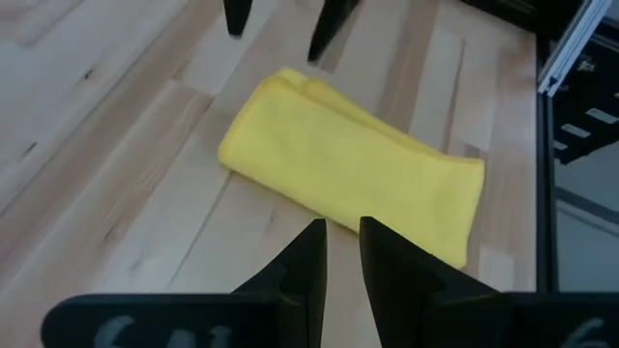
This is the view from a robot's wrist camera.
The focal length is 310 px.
Measured end to end, the yellow towel seen at 306,144 is approximately 20.4 cm.
The camera's distance to the yellow towel seen at 306,144 comes out to 25.1 cm.
The camera sees the white label seen at 594,112 at a depth of 47.9 cm.
